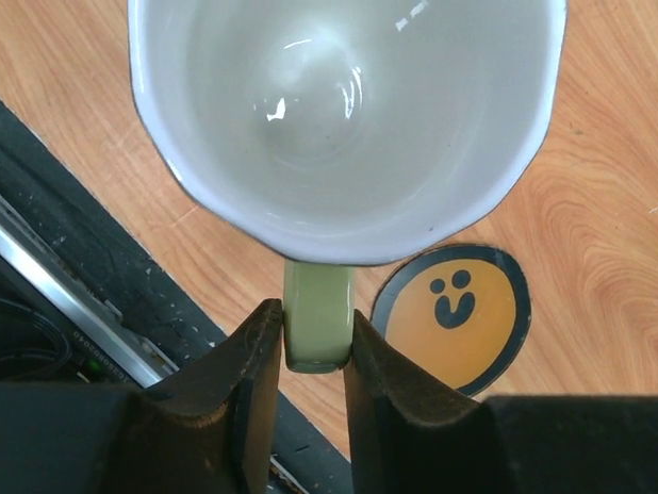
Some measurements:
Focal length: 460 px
TCP lateral offset to the smiley coaster at <457, 309> (cm): 7.2 right
